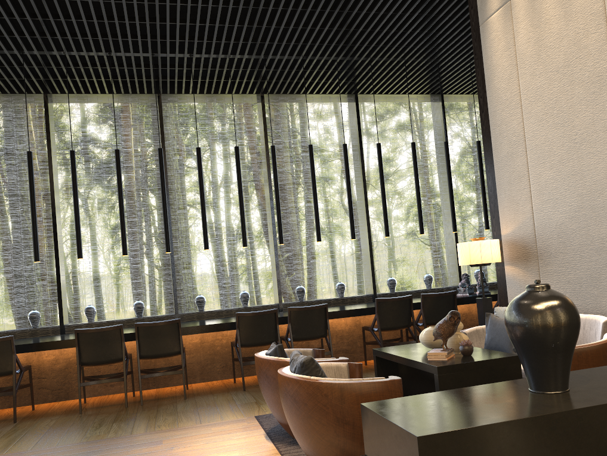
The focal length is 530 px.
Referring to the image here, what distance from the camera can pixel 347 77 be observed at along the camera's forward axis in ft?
25.2

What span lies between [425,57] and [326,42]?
1596 millimetres

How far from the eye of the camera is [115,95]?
7.56m

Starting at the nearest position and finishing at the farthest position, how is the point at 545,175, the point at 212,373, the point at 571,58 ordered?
the point at 571,58 < the point at 545,175 < the point at 212,373

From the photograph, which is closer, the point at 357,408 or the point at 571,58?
the point at 357,408

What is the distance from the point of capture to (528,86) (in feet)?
15.0

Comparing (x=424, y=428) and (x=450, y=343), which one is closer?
(x=424, y=428)

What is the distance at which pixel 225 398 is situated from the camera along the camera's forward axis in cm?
520

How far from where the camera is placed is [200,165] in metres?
6.52

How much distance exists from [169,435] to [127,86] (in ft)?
17.2

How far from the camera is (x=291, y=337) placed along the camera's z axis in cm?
573

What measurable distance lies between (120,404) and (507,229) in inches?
166

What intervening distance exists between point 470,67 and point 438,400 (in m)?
6.40

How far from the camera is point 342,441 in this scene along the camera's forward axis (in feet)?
8.64

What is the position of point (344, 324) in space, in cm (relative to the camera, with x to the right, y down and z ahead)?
(52, 123, 671)

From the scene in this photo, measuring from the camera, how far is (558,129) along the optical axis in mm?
4239

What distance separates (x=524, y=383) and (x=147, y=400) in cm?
416

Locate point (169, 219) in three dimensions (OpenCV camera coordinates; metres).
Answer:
(-1.90, -0.11, 7.51)

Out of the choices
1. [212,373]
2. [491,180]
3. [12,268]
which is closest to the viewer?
[491,180]

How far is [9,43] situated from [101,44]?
4.00ft

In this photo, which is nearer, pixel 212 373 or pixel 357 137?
pixel 212 373

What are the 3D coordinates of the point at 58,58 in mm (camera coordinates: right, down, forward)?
(-2858, -1966, 6299)

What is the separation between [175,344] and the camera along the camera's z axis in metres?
5.48
